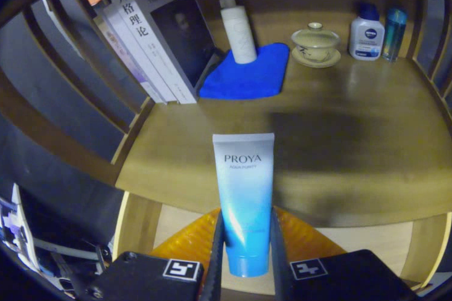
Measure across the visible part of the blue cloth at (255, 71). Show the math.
Physical size ≈ 13.9 cm
Edges: (206, 78), (286, 68)
Apparent size = √((286 − 206)² + (78 − 68)²) = 81 px
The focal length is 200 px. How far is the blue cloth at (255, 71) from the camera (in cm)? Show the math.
Depth = focal length × physical size ÷ apparent size = 200 × 13.9 ÷ 81 = 34.3 cm
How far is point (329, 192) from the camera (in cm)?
19.2
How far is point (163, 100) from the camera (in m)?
0.33
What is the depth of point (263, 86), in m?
0.29
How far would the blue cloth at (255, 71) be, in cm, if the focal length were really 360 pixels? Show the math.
Depth = focal length × physical size ÷ apparent size = 360 × 13.9 ÷ 81 = 61.8 cm
